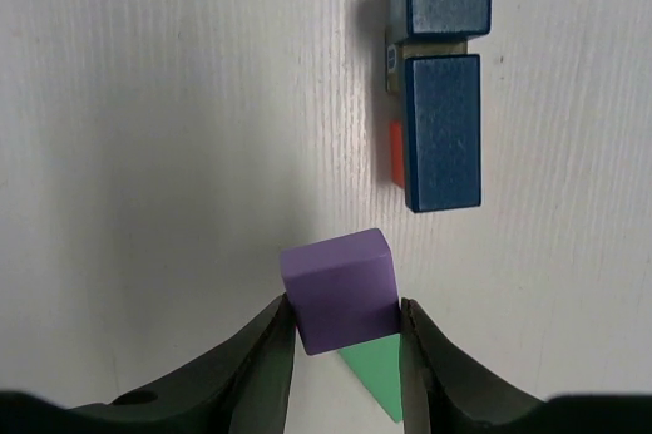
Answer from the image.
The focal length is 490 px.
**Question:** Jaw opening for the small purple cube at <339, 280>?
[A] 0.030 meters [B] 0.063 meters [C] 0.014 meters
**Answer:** [A] 0.030 meters

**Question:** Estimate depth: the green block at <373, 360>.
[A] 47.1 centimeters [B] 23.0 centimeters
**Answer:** [B] 23.0 centimeters

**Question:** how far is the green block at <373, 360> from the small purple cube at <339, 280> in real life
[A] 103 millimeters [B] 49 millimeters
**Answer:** [A] 103 millimeters

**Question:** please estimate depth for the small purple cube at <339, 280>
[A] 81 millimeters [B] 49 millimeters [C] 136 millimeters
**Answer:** [C] 136 millimeters

